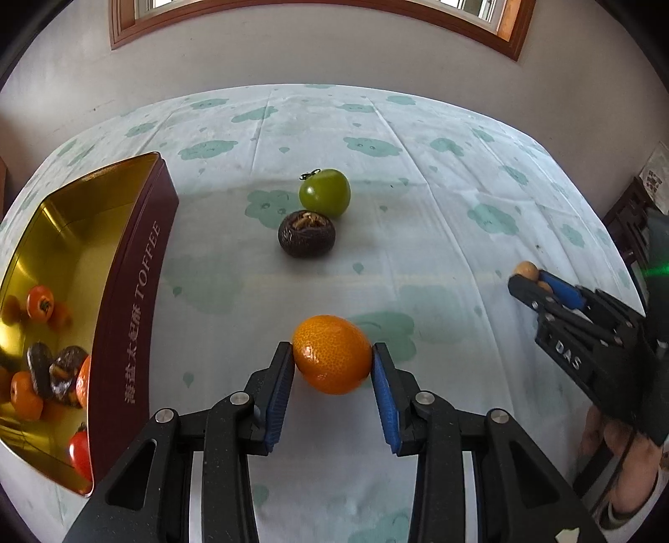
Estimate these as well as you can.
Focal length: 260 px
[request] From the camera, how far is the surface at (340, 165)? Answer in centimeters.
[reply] It's 22.6 centimeters away.
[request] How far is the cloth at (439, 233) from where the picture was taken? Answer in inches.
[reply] Roughly 7.6 inches from the viewpoint.
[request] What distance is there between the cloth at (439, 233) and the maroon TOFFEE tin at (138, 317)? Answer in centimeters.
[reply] My estimate is 21.9 centimeters.
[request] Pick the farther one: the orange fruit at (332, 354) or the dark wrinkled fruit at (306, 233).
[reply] Probably the dark wrinkled fruit.
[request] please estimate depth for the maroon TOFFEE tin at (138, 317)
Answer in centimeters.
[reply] Roughly 11.5 centimeters.
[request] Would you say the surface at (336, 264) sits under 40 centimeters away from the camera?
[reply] yes
